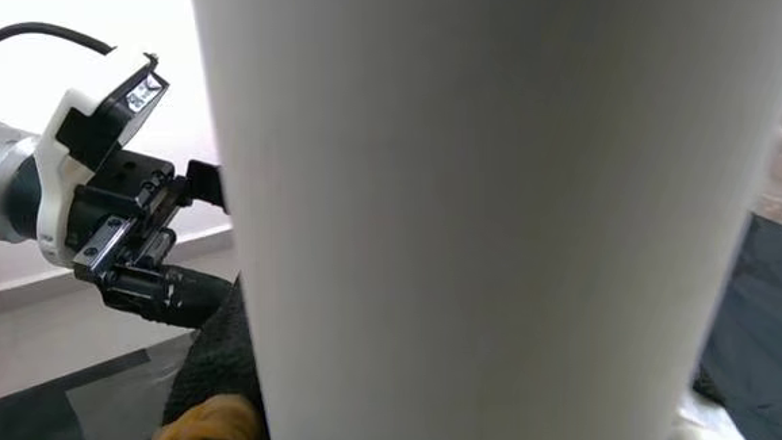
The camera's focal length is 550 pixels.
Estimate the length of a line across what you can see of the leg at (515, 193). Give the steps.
True size ≈ 5.4 cm
Edges: (226, 193), (754, 193)
Size in pixels = 754 - 226 = 528 px
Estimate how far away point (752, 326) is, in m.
0.489
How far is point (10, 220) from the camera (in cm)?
31.2
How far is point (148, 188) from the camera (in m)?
0.309
